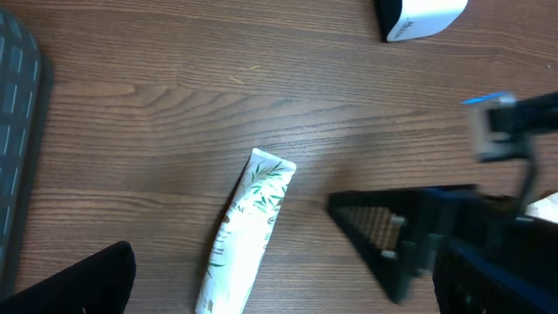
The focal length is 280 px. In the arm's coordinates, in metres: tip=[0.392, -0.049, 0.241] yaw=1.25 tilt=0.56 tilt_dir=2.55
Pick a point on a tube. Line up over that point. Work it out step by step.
Tube: pixel (253, 212)
Where the gripper would land: (247, 205)
Gap right in the image ≈ 0.006 m
Gap up in the image ≈ -0.006 m
Image right, in the arm's axes = (cos(yaw), sin(yaw)) = (cos(1.25), sin(1.25)) = (0.315, 0.949)
Image up, in the arm's axes = (-sin(yaw), cos(yaw)) = (-0.949, 0.315)
Move = gap right × image right + gap up × image up = 0.006 × (0.315, 0.949) + (-0.006) × (-0.949, 0.315) = (0.008, 0.004) m
Target = tip + move = (0.392, -0.049) + (0.008, 0.004) = (0.400, -0.045) m
Distance to move = √(0.008² + 0.004²) = 0.009 m
Lined up before moving (within 0.02 m)? 0.009 < 0.02, so yes
